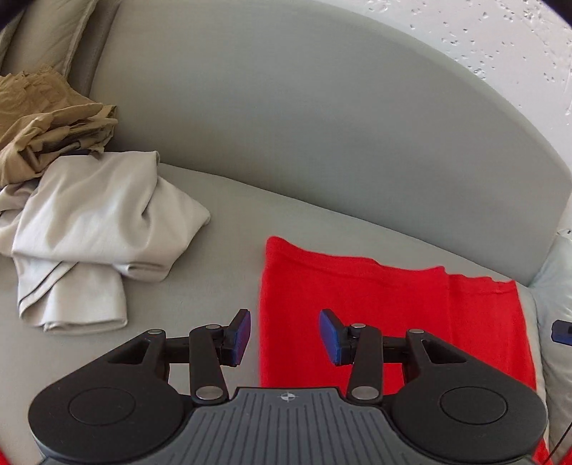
- distance camera the crumpled light grey garment at (93, 229)
[centimetres] Round it.
- 16 cm
- How far does the camera sit from the red garment at (390, 315) (centimetres)? Round it.
- 23 cm
- Of the grey sofa seat at (200, 272) and the sofa backrest at (322, 125), which lies nearer to the camera?
- the grey sofa seat
- Please report how much more distance separates the camera from the spot at pixel (402, 128) than from the spot at pixel (248, 256). [centimetres] Round it.
- 5 cm
- Which object, the spot at pixel (136, 279) or the spot at pixel (405, 442), has more distance to the camera?
- the spot at pixel (136, 279)
